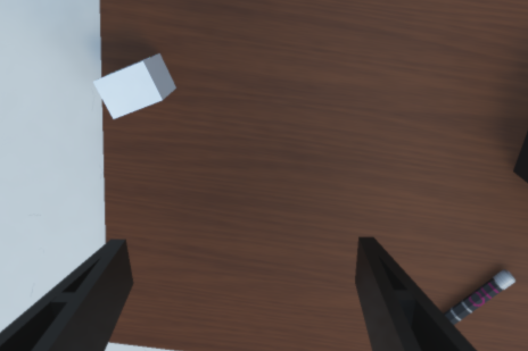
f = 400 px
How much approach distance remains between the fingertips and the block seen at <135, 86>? 9.2 centimeters
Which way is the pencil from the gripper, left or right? Right
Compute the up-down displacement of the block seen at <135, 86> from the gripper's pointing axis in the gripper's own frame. Up 3.4 centimeters
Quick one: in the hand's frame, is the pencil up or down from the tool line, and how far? Down 10.8 centimeters
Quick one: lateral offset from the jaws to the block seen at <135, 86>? Left 5.8 centimeters
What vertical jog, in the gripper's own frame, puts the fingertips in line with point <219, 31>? Up 5.8 centimeters
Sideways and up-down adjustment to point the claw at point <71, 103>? Left 10.7 centimeters, then up 1.7 centimeters
